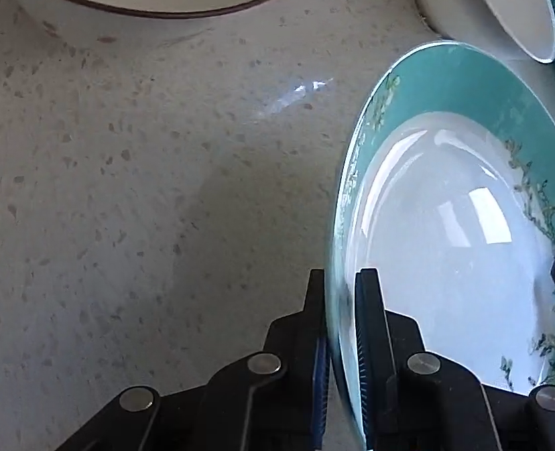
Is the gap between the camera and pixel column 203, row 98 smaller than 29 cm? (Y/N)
Y
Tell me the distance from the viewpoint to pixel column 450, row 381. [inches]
The camera is 2.6 in from pixel column 450, row 381.
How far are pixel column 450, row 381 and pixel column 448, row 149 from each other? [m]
Roughly 0.130 m in a straight line.
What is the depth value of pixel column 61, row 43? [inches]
Maybe 4.6 in.
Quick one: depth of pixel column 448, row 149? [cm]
About 17.1 cm.
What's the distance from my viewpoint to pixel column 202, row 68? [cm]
14.6 cm, roughly.
